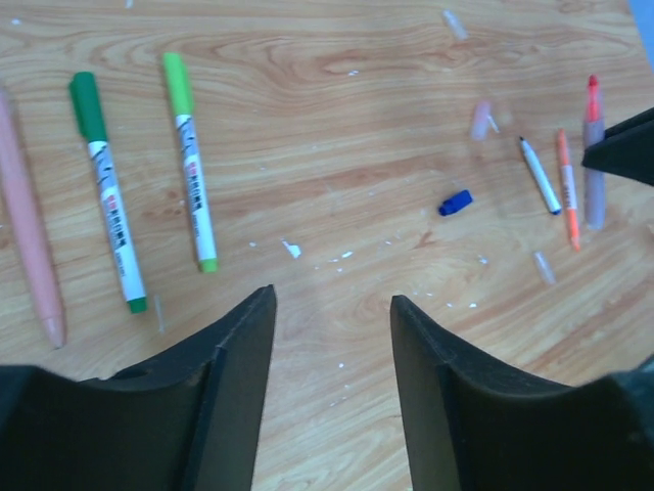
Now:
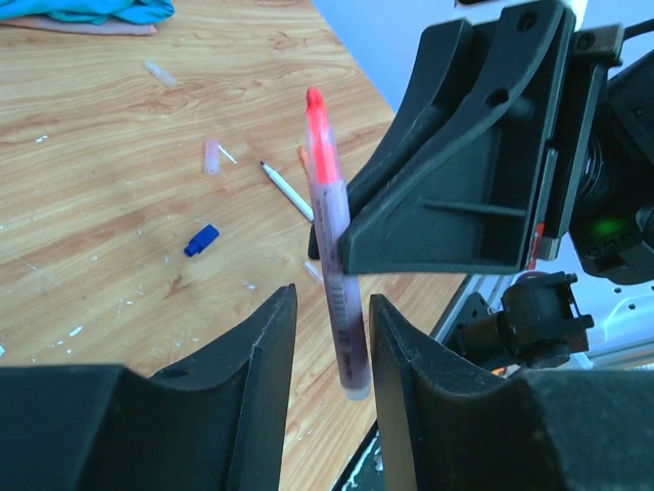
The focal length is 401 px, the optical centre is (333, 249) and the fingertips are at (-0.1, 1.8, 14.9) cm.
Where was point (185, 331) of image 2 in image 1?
[423, 284]
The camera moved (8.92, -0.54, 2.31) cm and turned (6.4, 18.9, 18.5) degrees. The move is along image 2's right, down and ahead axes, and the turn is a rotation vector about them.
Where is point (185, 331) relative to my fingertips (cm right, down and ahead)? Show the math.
Match in image 1: (423, 284)
Lens distortion: small
With the camera's turn undone = (423, 284) rotated by (-6.4, -18.9, -18.5) degrees = (305, 319)
Shift in x = 305 − 185 = 120 px
Pixels from centre = 305 − 333 = -28 px
Depth = (focal length × move right − pixels from centre × move ahead) / shift = (401 × 8.92 − (-28) × 2.31) / 120 = (3576.92 − (-64.68)) / 120 = 3641.6 / 120 = 30.3 cm
Right of the camera ≈ -11.3 cm
Down from the camera ≈ 6.3 cm
From the fingertips = (right, down, depth) − fingertips = (-11.3, 6.3, 30.3) − (-0.1, 1.8, 14.9) = (-11.2, 4.5, 15.4) cm
Would closing now pinch that exact spot? no
